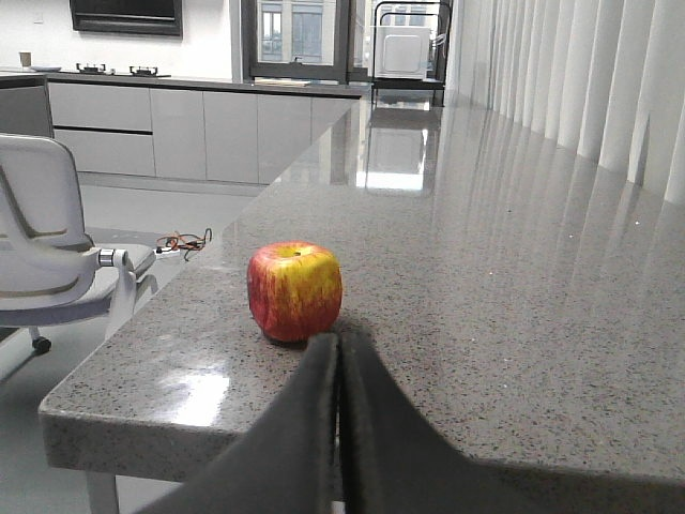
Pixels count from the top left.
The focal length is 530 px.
- I'm curious how wide the apple is. Answer in a sentence.
- The apple is roughly 7.0 cm across.
- The apple is how far from the camera? Answer in a sentence.
- The depth at the apple is 36.6 cm.
